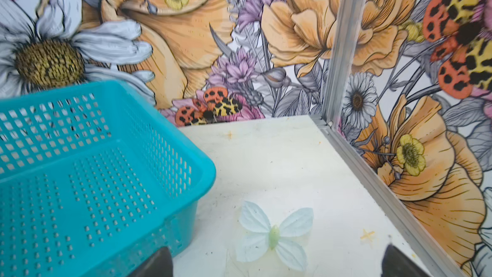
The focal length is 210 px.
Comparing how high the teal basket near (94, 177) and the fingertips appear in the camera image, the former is higher.
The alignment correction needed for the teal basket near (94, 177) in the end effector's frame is 295 millimeters left and 121 millimeters down.
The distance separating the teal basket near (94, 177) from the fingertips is 382 millimeters.
